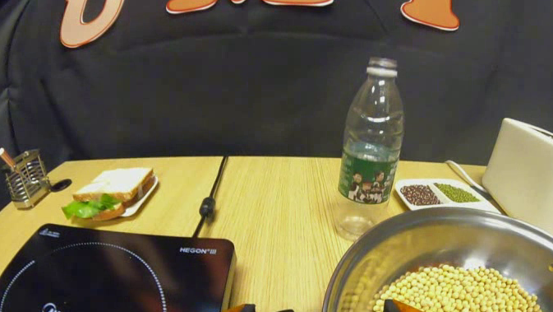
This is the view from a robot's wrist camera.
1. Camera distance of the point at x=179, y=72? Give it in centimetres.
52.8 cm
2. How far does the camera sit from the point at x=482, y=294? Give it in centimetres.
15.1 cm
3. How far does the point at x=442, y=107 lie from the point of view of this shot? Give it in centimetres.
52.7 cm
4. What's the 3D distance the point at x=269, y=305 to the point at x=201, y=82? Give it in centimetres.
49.9 cm
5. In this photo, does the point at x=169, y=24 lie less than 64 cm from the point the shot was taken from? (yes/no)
Yes
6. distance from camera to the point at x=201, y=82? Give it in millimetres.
539 mm
